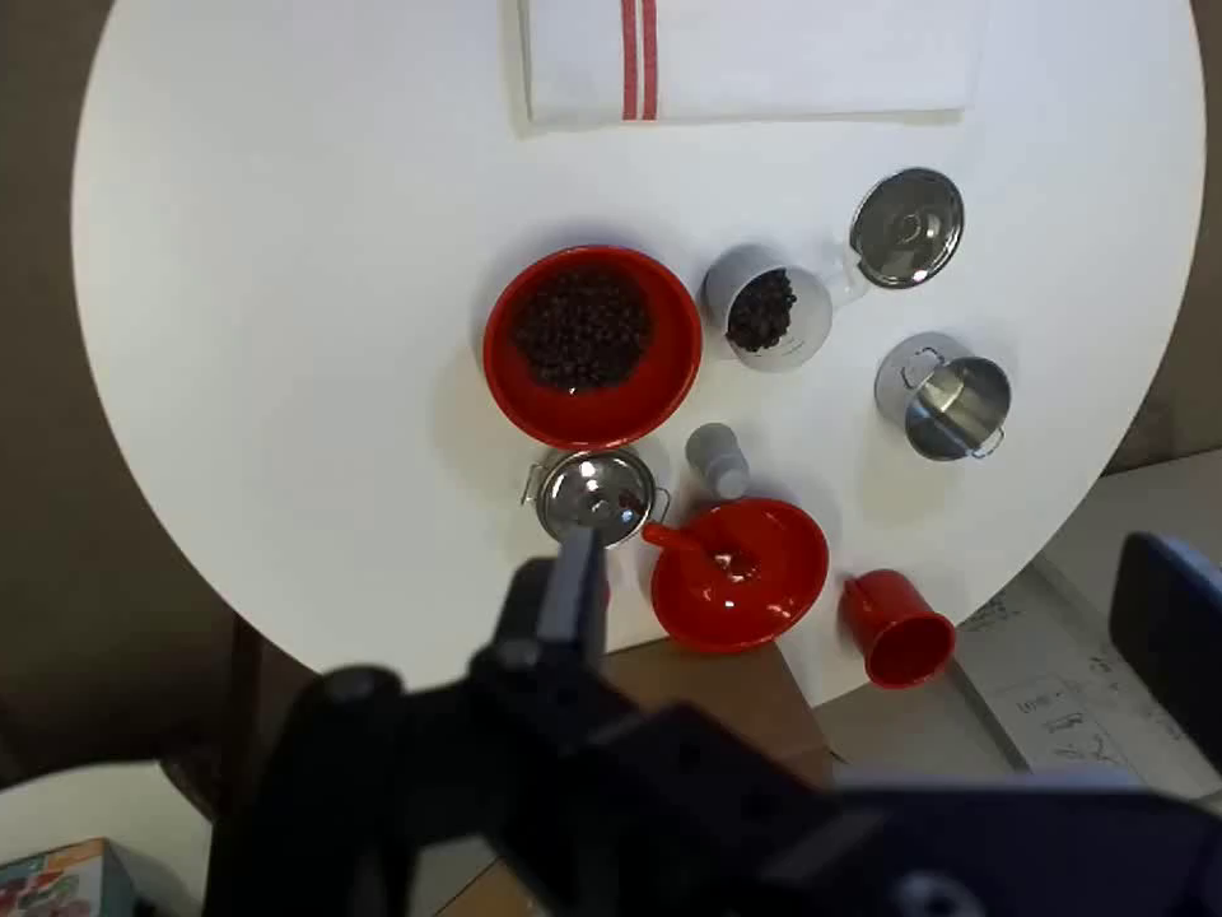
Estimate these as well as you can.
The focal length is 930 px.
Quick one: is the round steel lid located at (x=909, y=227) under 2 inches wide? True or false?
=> False.
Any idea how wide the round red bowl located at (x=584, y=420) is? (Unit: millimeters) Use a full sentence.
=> The estimated width of the round red bowl located at (x=584, y=420) is 164 millimeters.
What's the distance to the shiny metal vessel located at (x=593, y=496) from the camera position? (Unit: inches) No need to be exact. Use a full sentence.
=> The shiny metal vessel located at (x=593, y=496) lies at roughly 30 inches from the camera.
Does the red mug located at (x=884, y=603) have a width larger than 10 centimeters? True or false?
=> False.
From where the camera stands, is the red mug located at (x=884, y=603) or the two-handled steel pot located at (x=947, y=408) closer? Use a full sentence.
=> Of the red mug located at (x=884, y=603) and the two-handled steel pot located at (x=947, y=408), nearest the camera position is the two-handled steel pot.
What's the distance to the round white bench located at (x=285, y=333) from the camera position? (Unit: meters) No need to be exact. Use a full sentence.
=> The camera sees the round white bench located at (x=285, y=333) at a depth of 0.68 meters.
